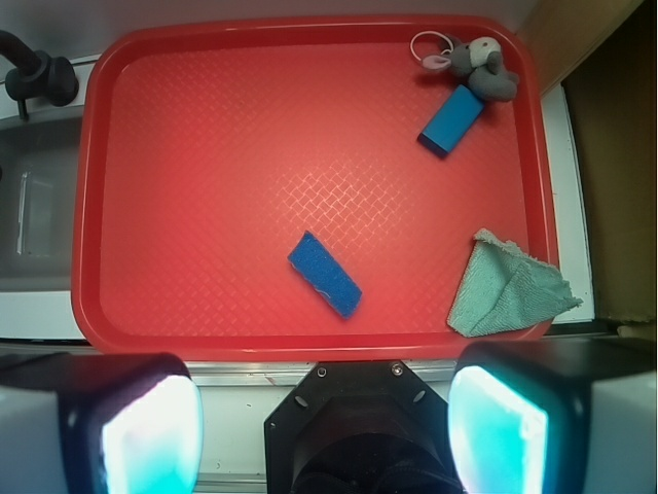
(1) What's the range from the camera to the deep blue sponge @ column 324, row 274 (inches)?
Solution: about 11.6 in
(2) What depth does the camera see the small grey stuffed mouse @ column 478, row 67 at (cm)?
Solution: about 30.1 cm
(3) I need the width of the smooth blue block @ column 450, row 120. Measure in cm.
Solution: about 3.3 cm
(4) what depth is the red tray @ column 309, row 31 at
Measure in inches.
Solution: about 12.5 in
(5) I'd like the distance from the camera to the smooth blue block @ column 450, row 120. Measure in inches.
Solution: about 12.2 in
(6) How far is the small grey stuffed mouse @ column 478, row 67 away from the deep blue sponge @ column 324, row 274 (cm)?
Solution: about 23.8 cm
